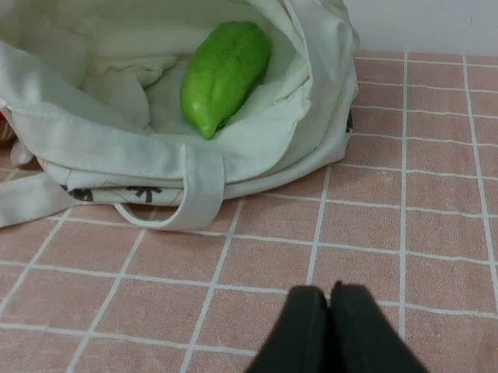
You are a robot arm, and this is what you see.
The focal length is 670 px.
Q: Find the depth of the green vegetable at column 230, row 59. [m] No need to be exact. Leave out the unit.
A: 0.41
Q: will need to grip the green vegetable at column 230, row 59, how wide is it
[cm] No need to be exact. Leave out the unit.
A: 4
